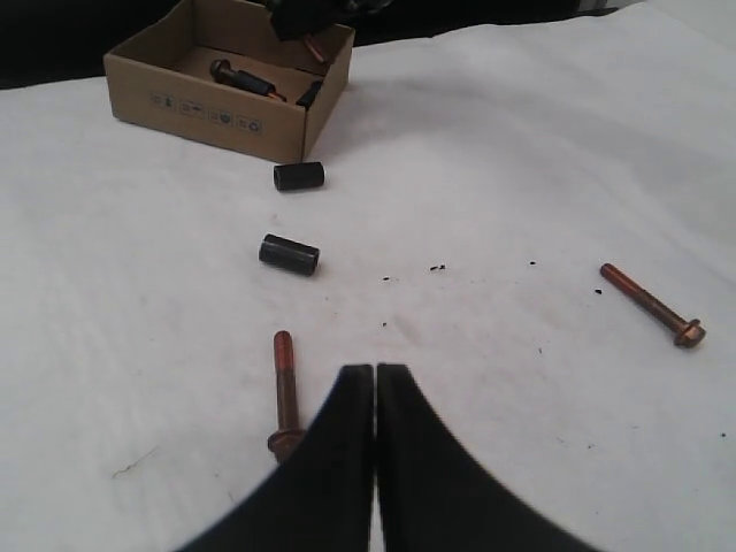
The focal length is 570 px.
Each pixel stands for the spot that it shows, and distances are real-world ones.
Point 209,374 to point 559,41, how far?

55.2 cm or so.

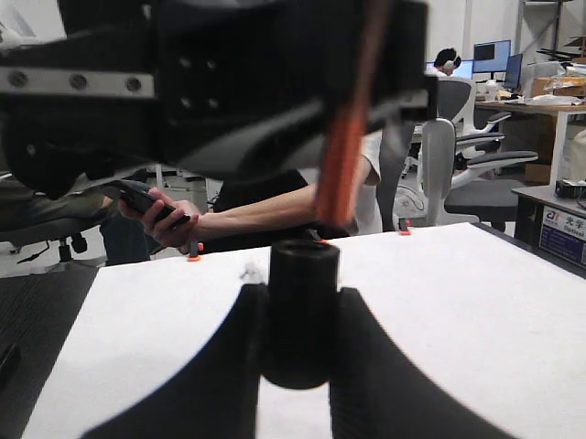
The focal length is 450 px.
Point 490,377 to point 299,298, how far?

34.3 cm or so.

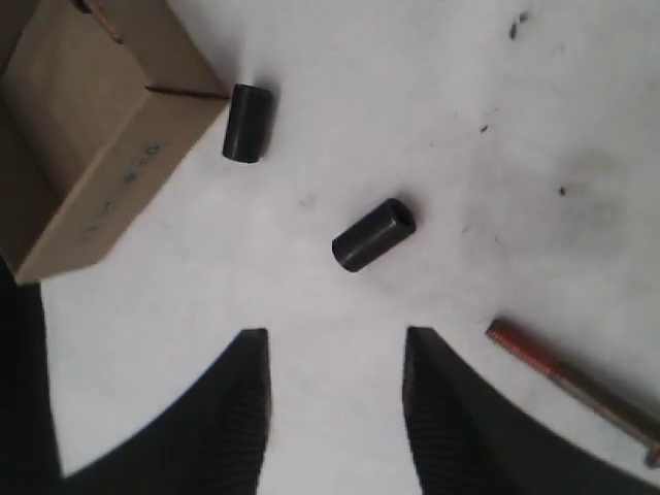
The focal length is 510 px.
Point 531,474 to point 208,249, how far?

22.7 cm or so.

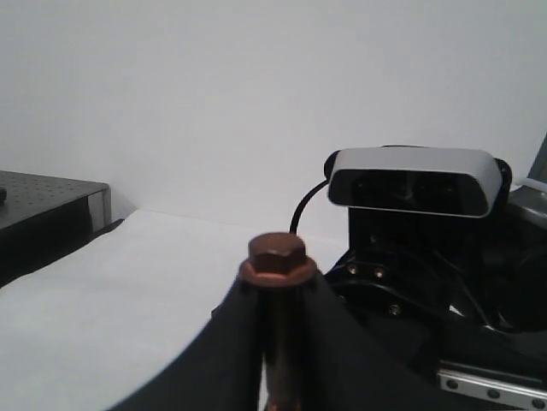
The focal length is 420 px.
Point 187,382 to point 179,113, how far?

59.7 cm or so.

